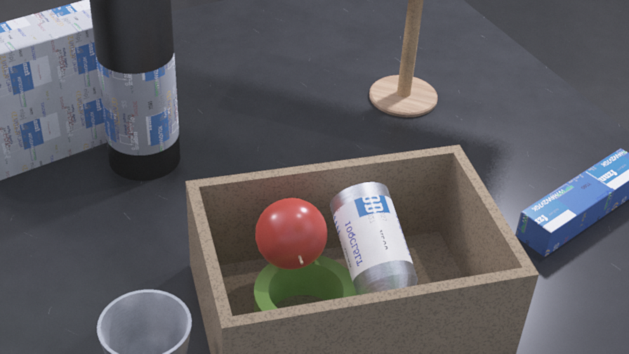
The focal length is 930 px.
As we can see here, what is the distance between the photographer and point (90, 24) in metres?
1.074

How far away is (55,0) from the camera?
9.060 feet

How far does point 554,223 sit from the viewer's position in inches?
40.95

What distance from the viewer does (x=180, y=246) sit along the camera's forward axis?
1.040m

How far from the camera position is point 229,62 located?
4.373 ft

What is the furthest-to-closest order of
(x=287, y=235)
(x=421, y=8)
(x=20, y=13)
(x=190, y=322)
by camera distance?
(x=20, y=13)
(x=421, y=8)
(x=287, y=235)
(x=190, y=322)

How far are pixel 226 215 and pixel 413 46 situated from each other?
15.55 inches

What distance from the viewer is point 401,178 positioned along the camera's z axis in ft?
3.294

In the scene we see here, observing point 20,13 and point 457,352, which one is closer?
point 457,352

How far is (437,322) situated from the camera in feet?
2.856

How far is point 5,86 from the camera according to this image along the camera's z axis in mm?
1044

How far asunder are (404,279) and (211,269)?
18.7cm

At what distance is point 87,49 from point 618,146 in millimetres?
690

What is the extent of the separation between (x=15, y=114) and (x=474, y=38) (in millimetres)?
697

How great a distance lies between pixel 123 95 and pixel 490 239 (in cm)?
43.6

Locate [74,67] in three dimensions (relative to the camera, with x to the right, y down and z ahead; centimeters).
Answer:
(-28.1, -12.8, 108.5)

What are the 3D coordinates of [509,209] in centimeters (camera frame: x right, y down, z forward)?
(23.5, 3.9, 111.4)

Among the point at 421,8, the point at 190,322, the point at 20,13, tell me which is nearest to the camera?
the point at 190,322

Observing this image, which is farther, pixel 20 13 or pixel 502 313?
pixel 20 13

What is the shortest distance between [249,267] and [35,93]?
0.324m

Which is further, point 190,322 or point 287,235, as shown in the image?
point 287,235

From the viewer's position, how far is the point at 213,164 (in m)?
1.153

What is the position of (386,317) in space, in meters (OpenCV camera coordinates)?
(0.066, 0.129, 0.846)
